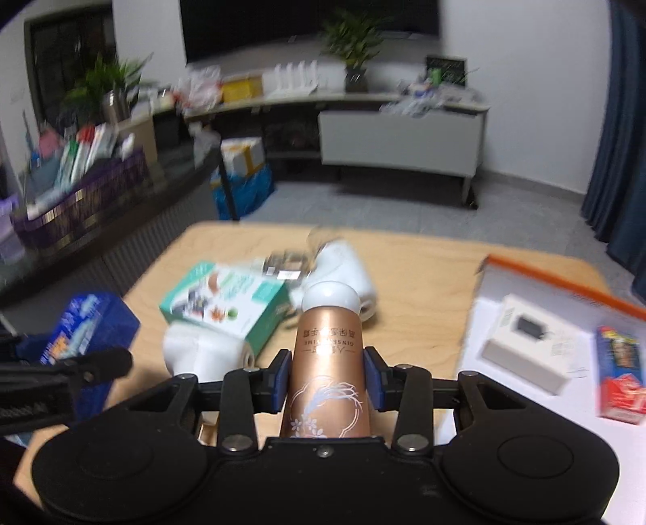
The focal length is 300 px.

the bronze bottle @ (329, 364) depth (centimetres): 12.0
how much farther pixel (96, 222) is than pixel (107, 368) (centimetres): 22.0
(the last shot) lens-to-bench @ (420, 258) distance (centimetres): 31.4
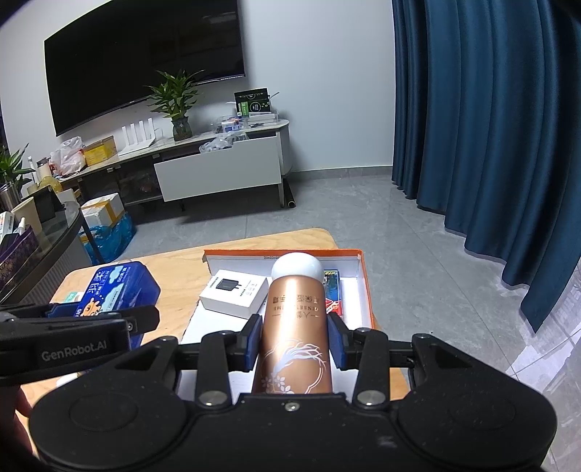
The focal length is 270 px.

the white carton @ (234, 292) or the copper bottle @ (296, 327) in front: copper bottle
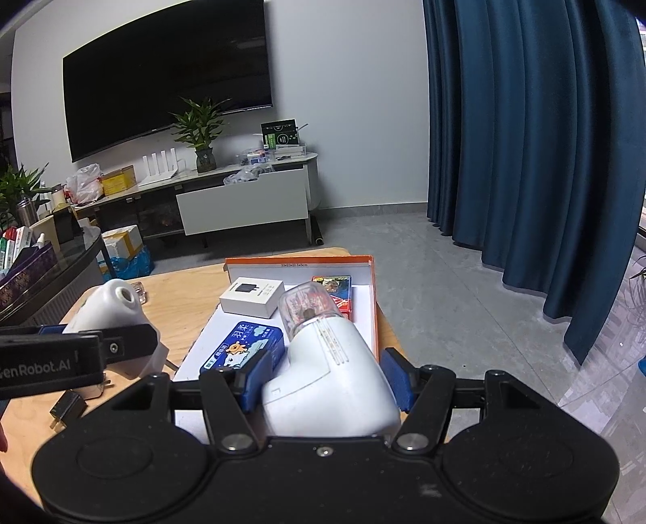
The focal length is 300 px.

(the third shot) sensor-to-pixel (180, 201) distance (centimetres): 123.3
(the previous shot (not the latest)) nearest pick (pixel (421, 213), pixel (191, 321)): pixel (191, 321)
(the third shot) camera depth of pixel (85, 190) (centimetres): 123.7
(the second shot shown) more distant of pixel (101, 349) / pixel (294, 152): pixel (294, 152)
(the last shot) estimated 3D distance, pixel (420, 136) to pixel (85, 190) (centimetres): 200.5
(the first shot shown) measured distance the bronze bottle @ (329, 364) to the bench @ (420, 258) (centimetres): 22.6
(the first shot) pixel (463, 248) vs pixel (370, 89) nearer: pixel (463, 248)
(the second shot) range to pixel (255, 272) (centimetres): 39.3
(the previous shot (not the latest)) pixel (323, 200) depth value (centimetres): 150.3
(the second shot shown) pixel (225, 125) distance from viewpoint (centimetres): 124.6
